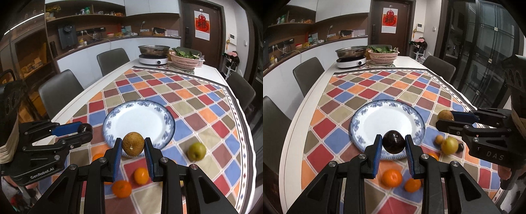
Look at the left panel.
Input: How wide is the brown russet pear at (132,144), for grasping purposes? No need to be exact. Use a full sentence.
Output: The real width of the brown russet pear at (132,144) is roughly 3 centimetres.
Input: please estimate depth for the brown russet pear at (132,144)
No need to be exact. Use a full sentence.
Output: The depth of the brown russet pear at (132,144) is 11 centimetres.
